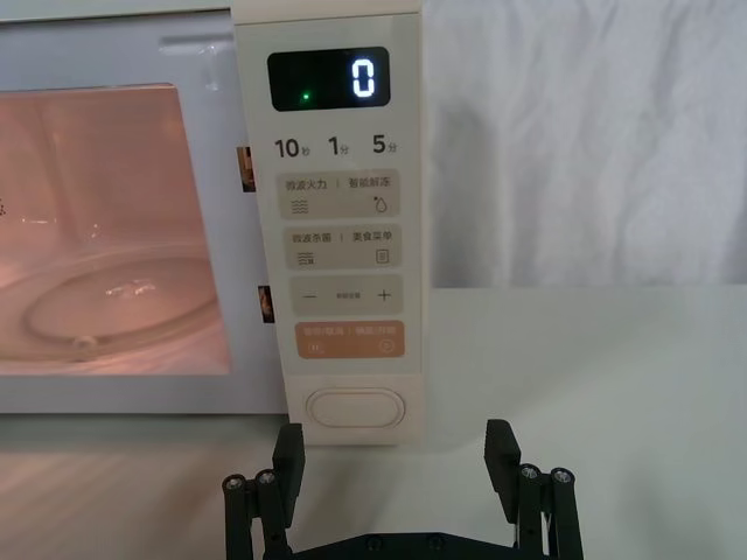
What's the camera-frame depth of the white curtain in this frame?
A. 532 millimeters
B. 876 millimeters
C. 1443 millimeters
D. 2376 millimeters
A. 532 millimeters
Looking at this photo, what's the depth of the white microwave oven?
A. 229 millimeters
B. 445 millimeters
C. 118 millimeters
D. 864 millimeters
A. 229 millimeters
